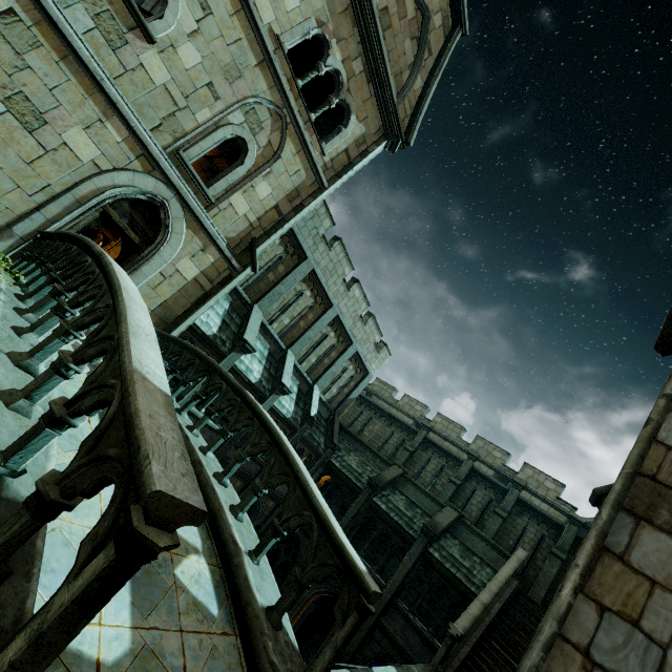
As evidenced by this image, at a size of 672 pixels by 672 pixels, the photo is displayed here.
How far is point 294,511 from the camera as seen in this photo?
442cm

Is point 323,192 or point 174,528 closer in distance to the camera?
point 174,528

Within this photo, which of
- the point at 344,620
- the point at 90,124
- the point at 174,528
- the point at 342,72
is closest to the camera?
the point at 174,528

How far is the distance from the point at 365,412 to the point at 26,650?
85.5 feet

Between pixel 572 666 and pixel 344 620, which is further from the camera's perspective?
pixel 344 620

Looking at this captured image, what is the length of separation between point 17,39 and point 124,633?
10.0 m

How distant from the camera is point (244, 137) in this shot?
397 inches

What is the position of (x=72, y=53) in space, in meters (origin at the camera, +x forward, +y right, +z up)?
(7.03, -5.50, 5.92)

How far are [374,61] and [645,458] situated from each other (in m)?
13.9

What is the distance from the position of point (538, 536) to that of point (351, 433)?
1139 centimetres

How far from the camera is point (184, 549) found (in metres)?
3.73

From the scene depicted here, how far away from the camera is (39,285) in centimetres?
509

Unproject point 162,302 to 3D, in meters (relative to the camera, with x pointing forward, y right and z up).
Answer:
(9.90, -5.12, 0.97)

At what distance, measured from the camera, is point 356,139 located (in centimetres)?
1267

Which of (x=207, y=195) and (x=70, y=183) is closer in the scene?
(x=70, y=183)

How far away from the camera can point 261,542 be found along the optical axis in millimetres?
4301

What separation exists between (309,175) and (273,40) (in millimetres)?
3706

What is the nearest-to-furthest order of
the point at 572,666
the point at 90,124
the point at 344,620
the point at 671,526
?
the point at 572,666 < the point at 671,526 < the point at 344,620 < the point at 90,124

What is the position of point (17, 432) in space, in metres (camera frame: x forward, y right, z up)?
(2.50, -2.37, -0.71)

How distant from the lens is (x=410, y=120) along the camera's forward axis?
44.5 feet

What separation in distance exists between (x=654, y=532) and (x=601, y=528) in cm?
38

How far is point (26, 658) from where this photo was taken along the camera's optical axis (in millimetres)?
1264

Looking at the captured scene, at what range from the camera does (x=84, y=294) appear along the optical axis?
3799mm
